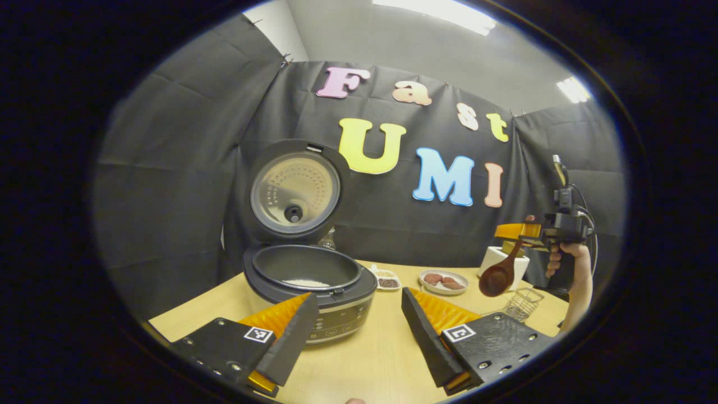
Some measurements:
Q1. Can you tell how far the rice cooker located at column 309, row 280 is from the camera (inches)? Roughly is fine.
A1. About 15 inches.

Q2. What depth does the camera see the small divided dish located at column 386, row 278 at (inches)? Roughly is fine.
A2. About 26 inches.

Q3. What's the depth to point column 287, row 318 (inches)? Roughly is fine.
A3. About 4 inches.

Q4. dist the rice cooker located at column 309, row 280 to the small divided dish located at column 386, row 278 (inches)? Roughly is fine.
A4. About 14 inches.

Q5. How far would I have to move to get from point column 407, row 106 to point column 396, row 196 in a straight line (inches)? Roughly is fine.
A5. About 25 inches.

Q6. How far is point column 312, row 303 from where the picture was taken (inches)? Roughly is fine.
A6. About 5 inches.

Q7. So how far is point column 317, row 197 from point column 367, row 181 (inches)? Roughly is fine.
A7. About 20 inches.

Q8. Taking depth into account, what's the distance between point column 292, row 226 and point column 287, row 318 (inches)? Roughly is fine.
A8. About 14 inches.

